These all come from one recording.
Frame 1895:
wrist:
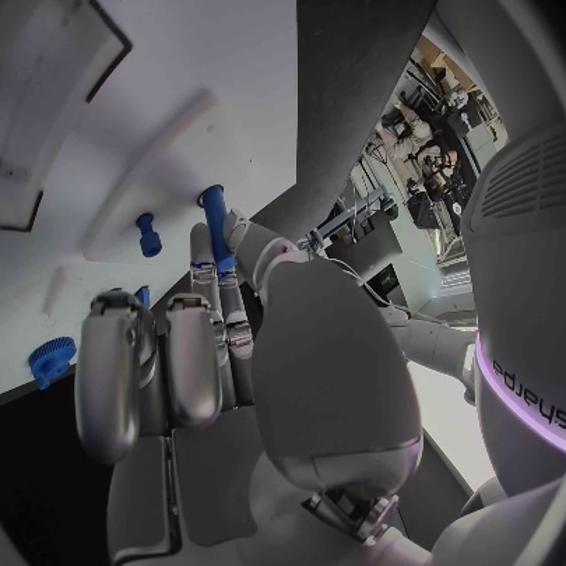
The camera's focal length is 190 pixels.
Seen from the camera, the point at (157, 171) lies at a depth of 0.08 m.
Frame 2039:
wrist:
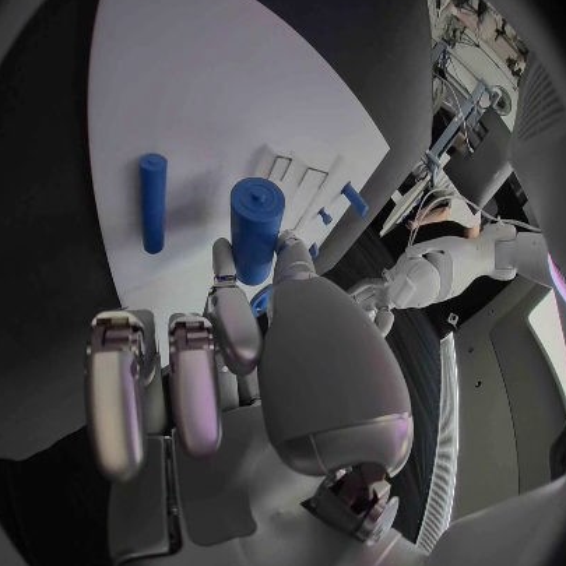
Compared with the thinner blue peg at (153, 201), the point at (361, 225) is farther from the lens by 0.51 m.
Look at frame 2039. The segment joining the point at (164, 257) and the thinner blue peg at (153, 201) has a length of 0.06 m.
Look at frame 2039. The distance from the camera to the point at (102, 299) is 0.11 m.
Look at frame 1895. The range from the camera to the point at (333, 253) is 1.36 m.
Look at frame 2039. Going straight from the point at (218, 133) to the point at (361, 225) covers 0.59 m.
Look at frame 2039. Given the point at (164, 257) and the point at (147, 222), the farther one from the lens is the point at (164, 257).
